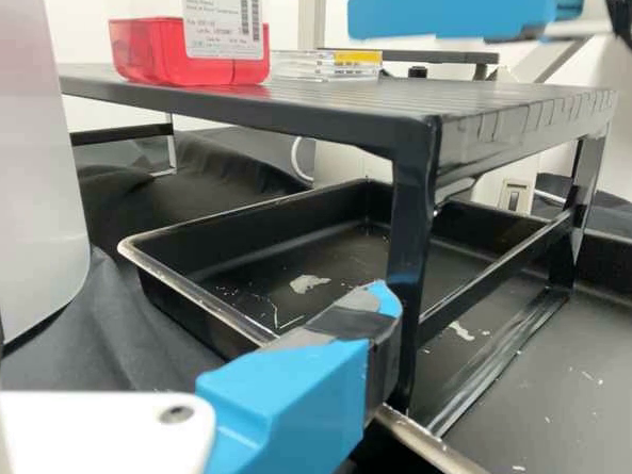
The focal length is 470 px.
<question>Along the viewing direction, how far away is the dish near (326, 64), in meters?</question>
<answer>Roughly 0.340 m.</answer>
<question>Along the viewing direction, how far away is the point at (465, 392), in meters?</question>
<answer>Roughly 0.257 m.</answer>
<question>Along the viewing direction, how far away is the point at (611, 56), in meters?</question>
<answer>Roughly 0.577 m.</answer>
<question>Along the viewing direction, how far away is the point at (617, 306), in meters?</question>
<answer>Roughly 0.355 m.</answer>
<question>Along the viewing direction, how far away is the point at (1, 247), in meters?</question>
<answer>Roughly 0.274 m.</answer>
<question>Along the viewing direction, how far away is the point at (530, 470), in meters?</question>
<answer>Roughly 0.216 m.</answer>
